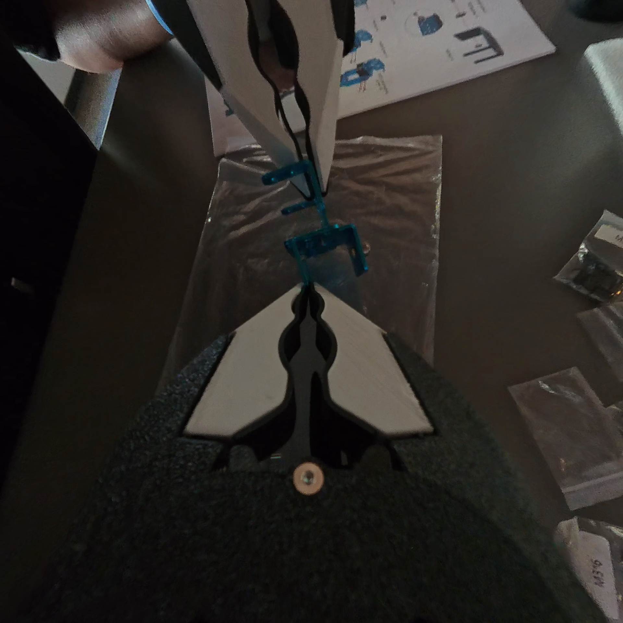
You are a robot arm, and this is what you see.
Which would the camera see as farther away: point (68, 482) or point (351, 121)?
Point (351, 121)

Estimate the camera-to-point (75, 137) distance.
24.6 cm

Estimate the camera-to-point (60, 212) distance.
22.3 cm

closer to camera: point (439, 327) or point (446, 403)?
Point (446, 403)

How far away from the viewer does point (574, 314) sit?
15.3 cm

